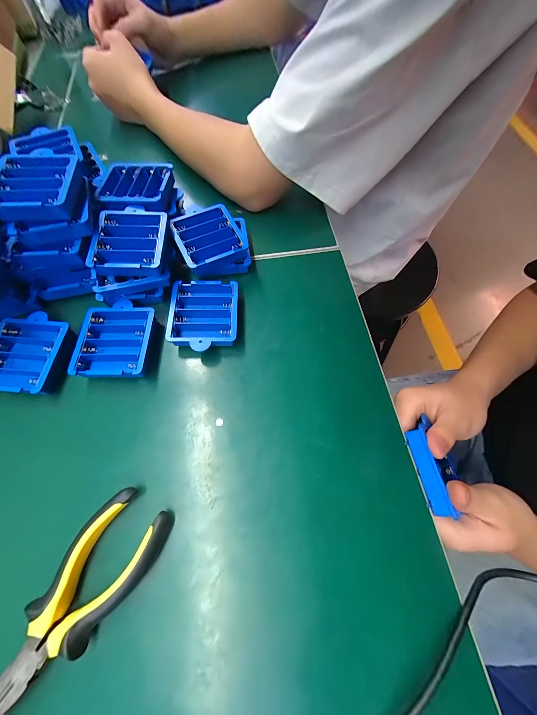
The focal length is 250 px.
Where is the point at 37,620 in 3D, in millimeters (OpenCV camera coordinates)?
(-141, 161, 155)

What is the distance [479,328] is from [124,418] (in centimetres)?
180.9

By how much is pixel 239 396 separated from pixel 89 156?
31.0 cm

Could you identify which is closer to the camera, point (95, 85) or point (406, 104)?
point (406, 104)

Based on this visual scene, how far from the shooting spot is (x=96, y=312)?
0.24 m

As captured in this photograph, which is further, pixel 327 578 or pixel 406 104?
pixel 406 104

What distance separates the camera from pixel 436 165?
1.042 ft

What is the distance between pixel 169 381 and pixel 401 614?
0.812 feet

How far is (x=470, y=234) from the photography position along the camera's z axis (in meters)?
1.17

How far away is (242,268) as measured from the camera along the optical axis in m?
0.27

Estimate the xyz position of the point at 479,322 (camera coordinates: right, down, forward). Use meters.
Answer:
(1.190, -0.195, 1.425)

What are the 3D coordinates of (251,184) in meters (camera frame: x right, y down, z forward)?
(-0.019, -0.196, 0.287)

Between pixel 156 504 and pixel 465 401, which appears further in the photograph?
pixel 465 401

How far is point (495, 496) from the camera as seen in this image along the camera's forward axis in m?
0.20

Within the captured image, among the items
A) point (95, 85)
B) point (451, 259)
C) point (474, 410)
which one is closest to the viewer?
point (474, 410)

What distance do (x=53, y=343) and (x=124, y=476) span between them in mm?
137

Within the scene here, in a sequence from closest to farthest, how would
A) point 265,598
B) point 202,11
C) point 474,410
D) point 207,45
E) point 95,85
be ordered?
point 265,598
point 474,410
point 95,85
point 202,11
point 207,45

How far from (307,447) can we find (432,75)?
34.3 cm

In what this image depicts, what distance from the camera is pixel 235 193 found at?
1.001 ft

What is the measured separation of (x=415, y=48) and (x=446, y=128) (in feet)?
0.39

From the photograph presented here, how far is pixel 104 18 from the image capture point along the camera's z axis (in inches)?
13.67

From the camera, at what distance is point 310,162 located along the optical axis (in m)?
0.26

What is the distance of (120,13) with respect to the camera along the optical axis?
356 mm
